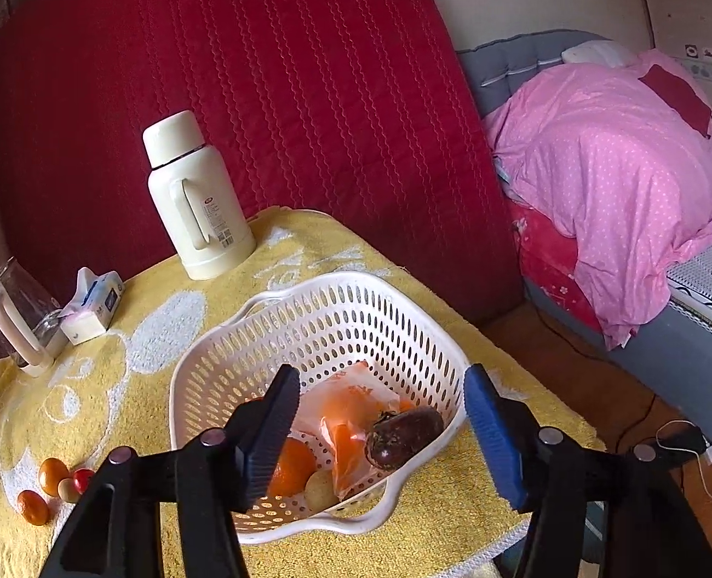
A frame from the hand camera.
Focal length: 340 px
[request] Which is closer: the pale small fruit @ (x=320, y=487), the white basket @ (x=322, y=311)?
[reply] The pale small fruit, I think.
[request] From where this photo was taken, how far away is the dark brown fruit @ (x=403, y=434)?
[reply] Roughly 154 millimeters from the viewpoint.
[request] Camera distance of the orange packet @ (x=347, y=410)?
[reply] The camera is 182 millimeters from the orange packet @ (x=347, y=410).
